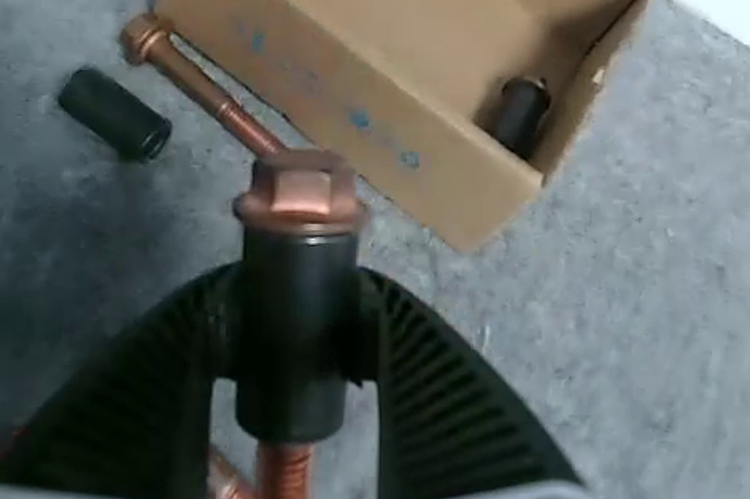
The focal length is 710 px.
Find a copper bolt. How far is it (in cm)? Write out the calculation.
Position in the image: (146, 38)
Edges: (127, 26), (269, 130)
Span in pixels = √((269 - 127)² + (130 - 26)²) = 176 px
Physical span ≈ 6.2 cm
Distance from the camera = focal length · physical span / span in pixels = 710 · 6.2 / 176 = 25.0 cm
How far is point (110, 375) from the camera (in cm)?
9.0
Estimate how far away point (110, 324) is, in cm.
20.7
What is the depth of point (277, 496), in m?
0.116
